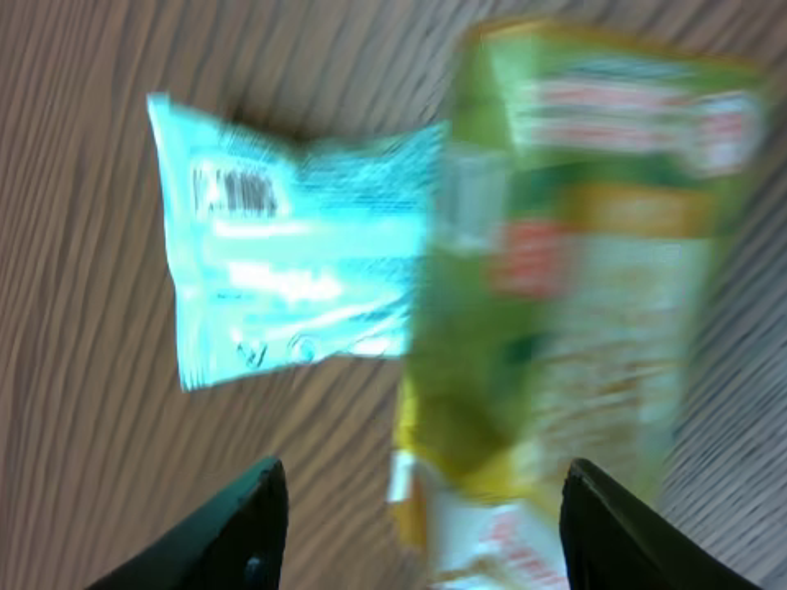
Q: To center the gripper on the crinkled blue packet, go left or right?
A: Left
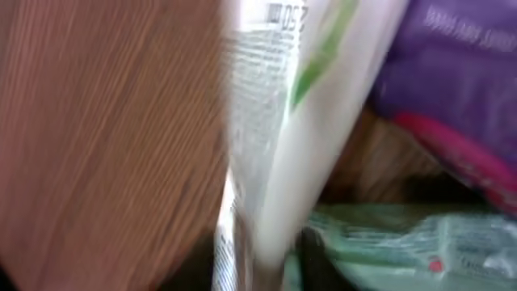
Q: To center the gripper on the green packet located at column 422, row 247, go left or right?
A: Right
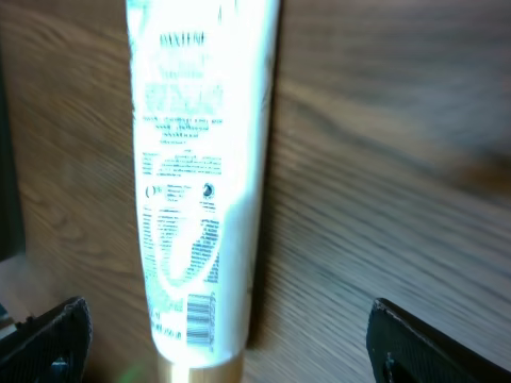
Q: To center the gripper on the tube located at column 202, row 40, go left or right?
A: Left
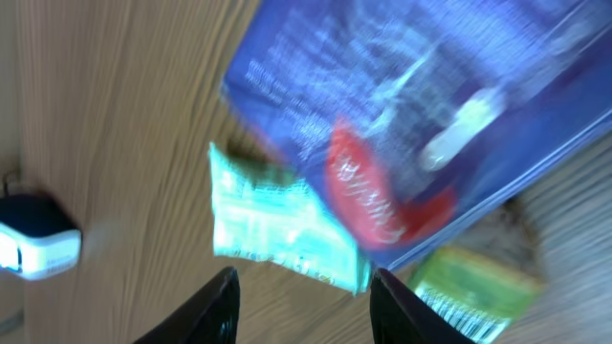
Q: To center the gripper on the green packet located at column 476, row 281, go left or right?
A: Right
